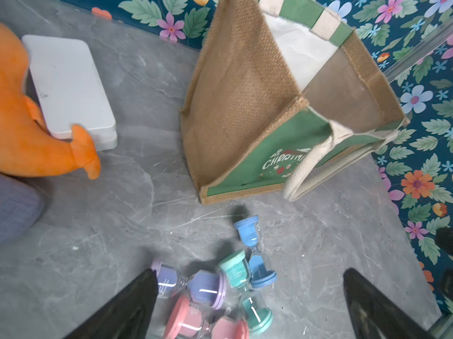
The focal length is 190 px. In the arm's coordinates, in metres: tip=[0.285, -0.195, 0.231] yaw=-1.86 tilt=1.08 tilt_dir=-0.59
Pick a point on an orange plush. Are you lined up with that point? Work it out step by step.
Orange plush: at (50, 160)
Going straight down, the gripper lands at: (177, 285)
Gap right in the image ≈ -0.165 m
Gap up in the image ≈ 0.113 m
Image right, in the arm's axes = (cos(yaw), sin(yaw)) = (cos(-1.86), sin(-1.86)) = (-0.285, -0.958)
Image up, in the arm's axes = (-sin(yaw), cos(yaw)) = (0.958, -0.285)
Move = gap right × image right + gap up × image up = -0.165 × (-0.285, -0.958) + 0.113 × (0.958, -0.285) = (0.155, 0.126) m
Target = tip + move = (0.285, -0.195) + (0.155, 0.126) = (0.440, -0.069) m
Distance to move = √(0.155² + 0.126²) = 0.200 m
Lined up (within 0.02 m)? 0.200 ≥ 0.02, so no
